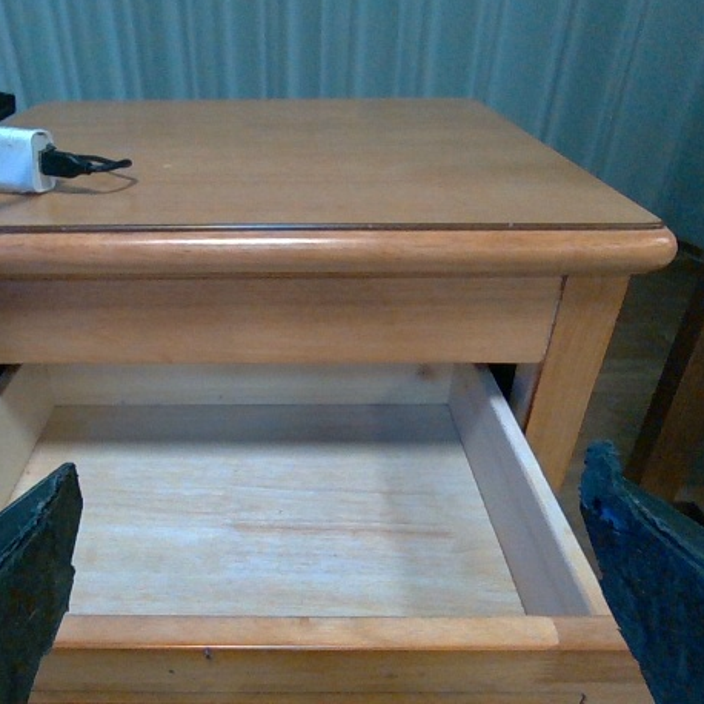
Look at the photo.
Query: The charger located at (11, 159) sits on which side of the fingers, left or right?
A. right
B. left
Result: B
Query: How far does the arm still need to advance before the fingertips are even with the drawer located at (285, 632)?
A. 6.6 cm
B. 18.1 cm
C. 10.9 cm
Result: A
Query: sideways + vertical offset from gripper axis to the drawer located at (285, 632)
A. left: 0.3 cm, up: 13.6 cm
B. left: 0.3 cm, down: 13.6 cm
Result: B
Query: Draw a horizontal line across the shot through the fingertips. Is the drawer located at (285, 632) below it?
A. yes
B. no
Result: A
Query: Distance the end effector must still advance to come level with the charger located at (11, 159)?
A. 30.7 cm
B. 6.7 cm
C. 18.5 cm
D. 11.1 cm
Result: A
